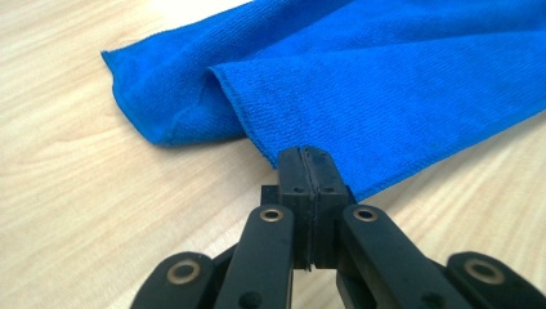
Prompt: The spot at pixel (x=72, y=171) and the spot at pixel (x=198, y=218): distance, in m? Answer in JSON.
Response: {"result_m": 0.082}

Prompt: the spot at pixel (x=86, y=122) further than 0.1 m from cam
Answer in JSON.
Response: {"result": true}

Prompt: Looking at this photo, would you say the spot at pixel (x=72, y=171) is nearer to the camera than the spot at pixel (x=489, y=231)? Answer in JSON.
Response: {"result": false}

Prompt: please estimate depth for the spot at pixel (x=403, y=198)
Give it in m. Answer in JSON.
Response: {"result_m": 0.145}

